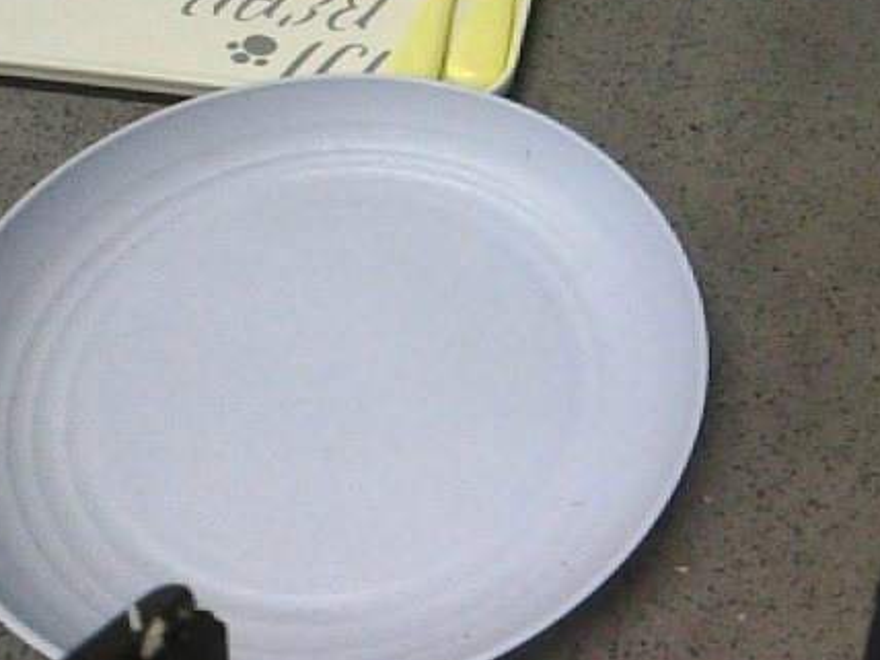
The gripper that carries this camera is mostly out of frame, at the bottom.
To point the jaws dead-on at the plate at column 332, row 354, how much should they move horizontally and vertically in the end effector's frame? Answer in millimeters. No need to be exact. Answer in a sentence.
The in-plane displacement from the gripper axis to the plate at column 332, row 354 amounts to 66 mm left and 39 mm down.

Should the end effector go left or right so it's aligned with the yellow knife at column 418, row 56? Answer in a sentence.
The yellow knife at column 418, row 56 is positioned to the gripper's left.

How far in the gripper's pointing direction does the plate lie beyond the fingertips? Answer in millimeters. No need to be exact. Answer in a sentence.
The along-axis distance from the fingertips to the plate works out to 212 mm.

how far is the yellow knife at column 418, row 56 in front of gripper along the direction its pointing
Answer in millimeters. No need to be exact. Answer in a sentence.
Looking down the gripper's axis, the fingertips are behind the yellow knife at column 418, row 56 by 326 mm.

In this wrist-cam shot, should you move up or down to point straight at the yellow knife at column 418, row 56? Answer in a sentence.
In image space, the end effector points at the yellow knife at column 418, row 56 after moving up.

